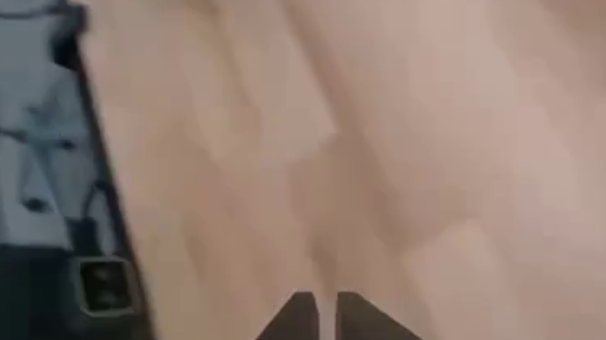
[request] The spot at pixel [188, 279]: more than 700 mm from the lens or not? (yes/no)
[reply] No.
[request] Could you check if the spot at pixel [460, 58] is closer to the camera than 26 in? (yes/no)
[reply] Yes.
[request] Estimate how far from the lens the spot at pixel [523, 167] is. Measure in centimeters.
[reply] 24.0
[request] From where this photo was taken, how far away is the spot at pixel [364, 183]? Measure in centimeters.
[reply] 28.7
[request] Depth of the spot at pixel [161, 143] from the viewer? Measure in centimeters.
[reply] 39.2
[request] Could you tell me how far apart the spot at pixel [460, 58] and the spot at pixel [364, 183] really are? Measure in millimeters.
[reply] 79
